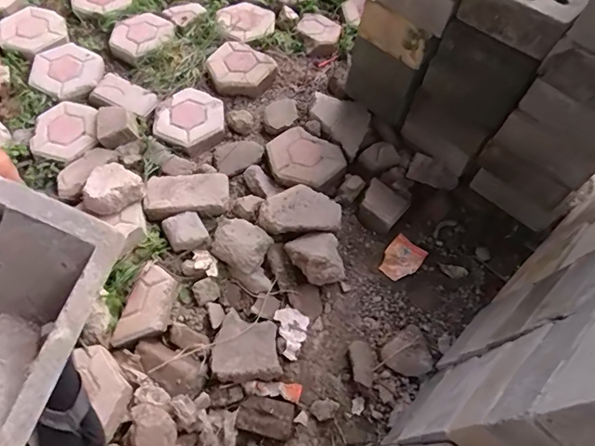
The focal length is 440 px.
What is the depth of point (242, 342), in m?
0.978
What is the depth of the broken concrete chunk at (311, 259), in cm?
105.5
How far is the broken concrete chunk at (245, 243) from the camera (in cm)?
108.4
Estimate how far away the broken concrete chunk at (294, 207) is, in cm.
110.6
